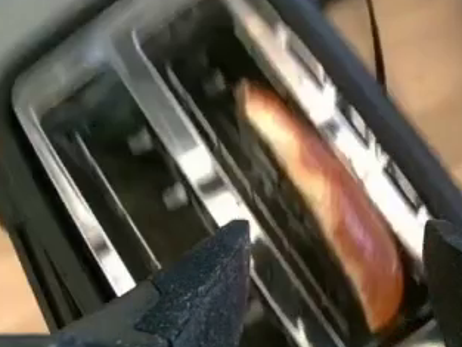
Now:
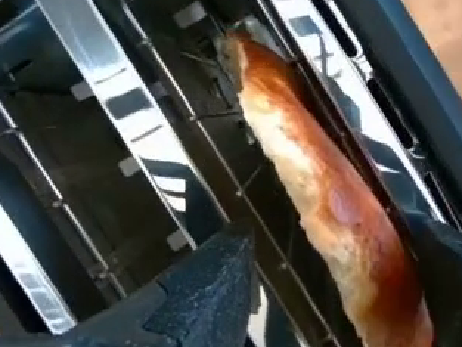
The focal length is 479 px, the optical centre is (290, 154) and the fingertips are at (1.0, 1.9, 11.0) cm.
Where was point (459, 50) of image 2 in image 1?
[440, 111]
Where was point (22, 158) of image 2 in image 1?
[104, 188]
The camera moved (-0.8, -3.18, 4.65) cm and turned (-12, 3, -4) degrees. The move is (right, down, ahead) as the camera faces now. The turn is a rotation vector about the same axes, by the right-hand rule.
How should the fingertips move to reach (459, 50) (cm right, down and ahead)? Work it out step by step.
In image 1: (440, 111)
Lens distortion: small
With the camera's turn undone = (440, 111) rotated by (12, -3, 4) degrees = (424, 18)
Disparity in x = 424 − 459 = -35 px
Pixels from centre = 424 − 290 = 134 px
Depth = (focal length × move right − pixels from centre × move ahead) / disparity = (479 × (-0.8) − 134 × 4.65) / (-35) = (-383.2 − 623.1) / (-35) = -1006.3 / (-35) = 28.8 cm
Right of the camera = (x − centre x) × depth / focal length = (459 − 290) × 28.8 / 479 = 10.2 cm
Down from the camera = (y − centre y) × depth / focal length = (50 − 154) × 28.8 / 479 = -6.3 cm
Offset = (right, down, depth) − fingertips = (10.2, -6.3, 28.8) − (1.0, 1.9, 11.0) = (9.2, -8.2, 17.8) cm
If I closed now, would that point be between the fingertips? no
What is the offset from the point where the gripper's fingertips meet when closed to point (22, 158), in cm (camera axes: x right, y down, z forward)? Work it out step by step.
In image 1: (104, 188)
Lens distortion: small
With the camera's turn undone = (104, 188) rotated by (12, -3, 4) degrees = (74, 72)
Disparity in y = 72 − 158 = -86 px
Pixels from centre = 72 − 154 = -82 px
Depth = (focal length × move down − pixels from centre × move ahead) / disparity = (479 × (-3.18) − (-82) × 4.65) / (-86) = (-1523.22 − (-381.3)) / (-86) = -1141.92 / (-86) = 13.3 cm
Right of the camera = (x − centre x) × depth / focal length = (22 − 290) × 13.3 / 479 = -7.4 cm
Down from the camera = (y − centre y) × depth / focal length = (158 − 154) × 13.3 / 479 = 0.1 cm
Offset = (right, down, depth) − fingertips = (-7.4, 0.1, 13.3) − (1.0, 1.9, 11.0) = (-8.4, -1.8, 2.3) cm
If I closed now, would that point be between the fingertips? no
